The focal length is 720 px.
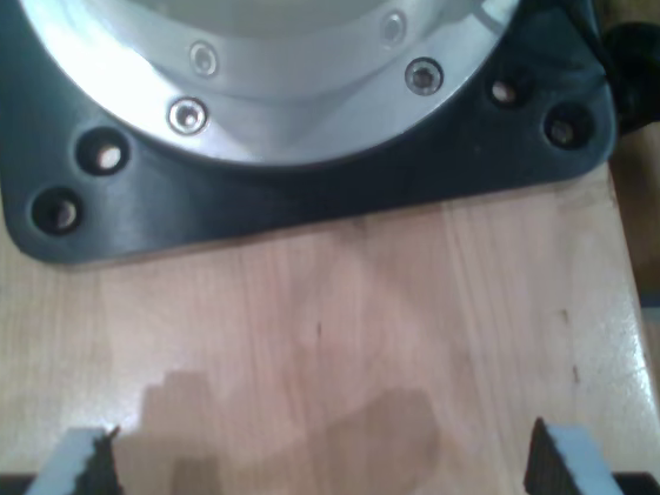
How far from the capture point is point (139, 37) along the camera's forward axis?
116 millimetres

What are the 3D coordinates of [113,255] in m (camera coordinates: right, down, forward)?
(-0.051, 0.002, 0.170)

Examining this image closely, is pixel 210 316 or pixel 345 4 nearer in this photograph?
pixel 345 4

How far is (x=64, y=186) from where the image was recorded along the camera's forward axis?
0.171 meters

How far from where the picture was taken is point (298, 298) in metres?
0.175

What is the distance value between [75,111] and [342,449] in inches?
4.03

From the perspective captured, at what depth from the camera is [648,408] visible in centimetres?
17.5

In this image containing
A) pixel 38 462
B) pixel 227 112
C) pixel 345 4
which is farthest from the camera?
pixel 38 462

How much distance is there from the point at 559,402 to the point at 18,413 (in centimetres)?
12.9

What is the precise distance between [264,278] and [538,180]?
71 mm

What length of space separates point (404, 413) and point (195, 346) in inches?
2.08

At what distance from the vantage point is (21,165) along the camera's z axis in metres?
0.171

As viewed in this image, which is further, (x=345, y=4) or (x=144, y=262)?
(x=144, y=262)

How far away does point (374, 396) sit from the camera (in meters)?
0.174

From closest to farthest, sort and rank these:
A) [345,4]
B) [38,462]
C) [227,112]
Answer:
[345,4], [227,112], [38,462]

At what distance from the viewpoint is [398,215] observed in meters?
0.177

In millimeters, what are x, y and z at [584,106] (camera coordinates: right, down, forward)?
(62, -35, 177)

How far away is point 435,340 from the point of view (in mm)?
175

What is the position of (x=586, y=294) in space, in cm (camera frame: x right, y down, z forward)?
(6.3, 1.2, 17.7)

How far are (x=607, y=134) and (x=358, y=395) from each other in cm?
8.8

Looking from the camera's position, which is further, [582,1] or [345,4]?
[582,1]

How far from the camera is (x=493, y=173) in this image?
6.85 inches

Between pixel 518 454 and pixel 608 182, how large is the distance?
2.78 inches
